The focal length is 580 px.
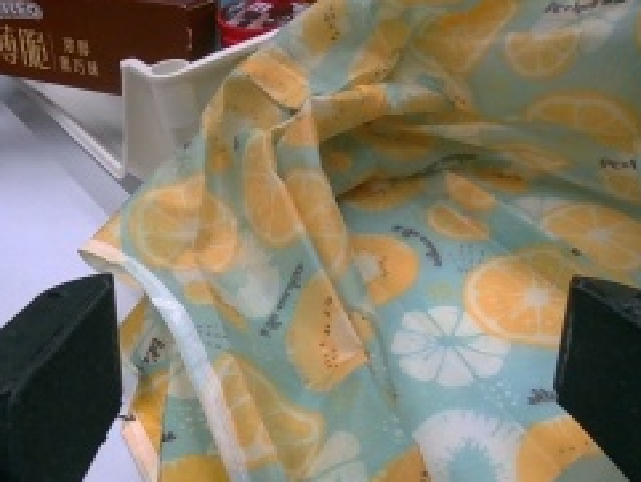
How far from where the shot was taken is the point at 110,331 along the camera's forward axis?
9.0 centimetres

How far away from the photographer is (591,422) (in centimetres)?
9.2

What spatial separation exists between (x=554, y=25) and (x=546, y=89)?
0.02 m

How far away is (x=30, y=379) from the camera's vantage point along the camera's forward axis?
2.58 inches

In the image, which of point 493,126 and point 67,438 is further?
point 493,126

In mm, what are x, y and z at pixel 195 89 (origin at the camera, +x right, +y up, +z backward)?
(-54, 65, -250)

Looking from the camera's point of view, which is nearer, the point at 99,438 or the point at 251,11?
the point at 99,438

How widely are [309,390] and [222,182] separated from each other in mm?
99

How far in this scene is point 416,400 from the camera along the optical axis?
7.94 inches

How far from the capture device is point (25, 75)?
1.091ft

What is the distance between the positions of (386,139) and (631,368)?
0.678 feet

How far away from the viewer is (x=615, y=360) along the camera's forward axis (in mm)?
87

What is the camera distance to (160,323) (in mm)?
199

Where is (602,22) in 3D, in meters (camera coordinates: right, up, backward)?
(0.103, 0.080, -0.221)

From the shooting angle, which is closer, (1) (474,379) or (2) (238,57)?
(1) (474,379)

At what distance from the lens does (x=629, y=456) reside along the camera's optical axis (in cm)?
8.4

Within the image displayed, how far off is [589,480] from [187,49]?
0.27 metres

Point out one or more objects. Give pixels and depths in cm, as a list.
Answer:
- orange-print cloth bag (522, 217): 26.4 cm
